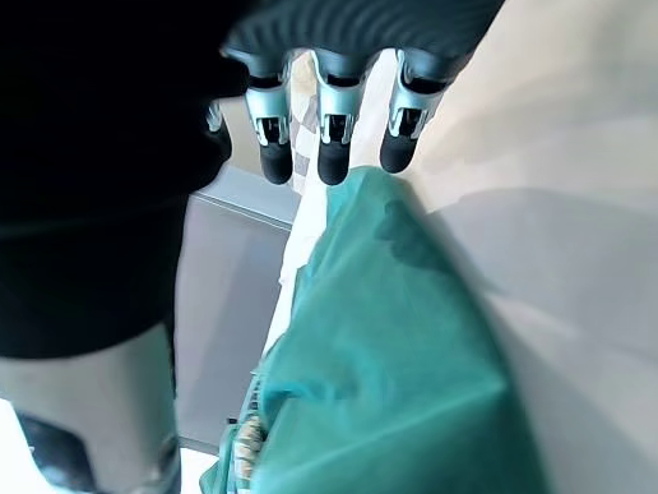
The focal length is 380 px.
Input: At what distance from the camera does the surface at column 510, row 142 appear? Roughly is fine.
Output: 16 centimetres
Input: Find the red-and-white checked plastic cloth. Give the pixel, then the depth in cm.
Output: Not found
Input: How far away from the viewer does the green cloth at column 398, row 397 sit? Roughly is fine.
Output: 13 centimetres
